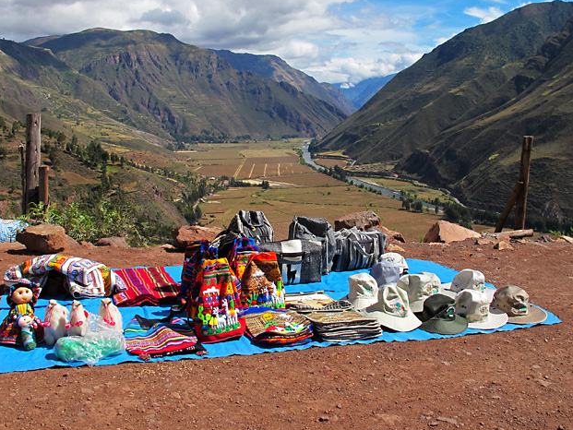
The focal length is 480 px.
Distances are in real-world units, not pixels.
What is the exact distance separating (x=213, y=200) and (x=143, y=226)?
45.9 metres

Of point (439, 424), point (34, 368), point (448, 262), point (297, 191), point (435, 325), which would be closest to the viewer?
point (439, 424)

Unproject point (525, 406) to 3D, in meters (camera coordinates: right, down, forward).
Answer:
(2.12, 1.69, 4.18)

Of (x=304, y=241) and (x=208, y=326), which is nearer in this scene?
(x=208, y=326)

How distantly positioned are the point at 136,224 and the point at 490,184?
170 feet

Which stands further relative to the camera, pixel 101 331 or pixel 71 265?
pixel 71 265

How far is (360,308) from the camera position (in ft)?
20.5

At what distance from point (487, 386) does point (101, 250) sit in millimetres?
7068

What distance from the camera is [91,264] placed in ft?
21.4

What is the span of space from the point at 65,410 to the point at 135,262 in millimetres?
4637

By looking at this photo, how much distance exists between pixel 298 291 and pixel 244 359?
95.9 inches

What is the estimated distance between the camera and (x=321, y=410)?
160 inches

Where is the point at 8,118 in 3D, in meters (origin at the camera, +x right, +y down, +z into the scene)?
(-43.70, -15.16, 75.42)

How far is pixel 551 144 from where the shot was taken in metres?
54.5

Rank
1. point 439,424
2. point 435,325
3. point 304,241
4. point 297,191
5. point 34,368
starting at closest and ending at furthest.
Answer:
1. point 439,424
2. point 34,368
3. point 435,325
4. point 304,241
5. point 297,191

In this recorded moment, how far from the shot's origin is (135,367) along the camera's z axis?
4700 millimetres

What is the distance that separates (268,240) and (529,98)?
268 ft

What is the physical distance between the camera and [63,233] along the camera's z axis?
28.2 ft

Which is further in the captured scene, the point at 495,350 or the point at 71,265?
the point at 71,265

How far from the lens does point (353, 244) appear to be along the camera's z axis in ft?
27.2

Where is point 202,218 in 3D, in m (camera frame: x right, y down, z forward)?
(-8.19, 0.33, 46.57)

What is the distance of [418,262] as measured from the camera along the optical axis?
8.93 m

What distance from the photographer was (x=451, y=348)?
538cm
